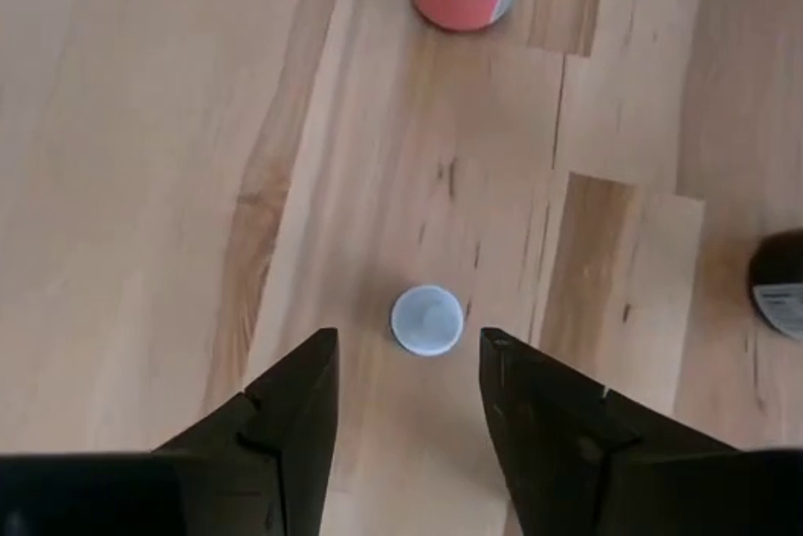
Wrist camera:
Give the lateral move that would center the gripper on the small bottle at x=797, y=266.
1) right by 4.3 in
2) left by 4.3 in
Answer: 1)
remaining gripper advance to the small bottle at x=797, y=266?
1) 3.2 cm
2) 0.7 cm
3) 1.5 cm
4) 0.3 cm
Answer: 1)
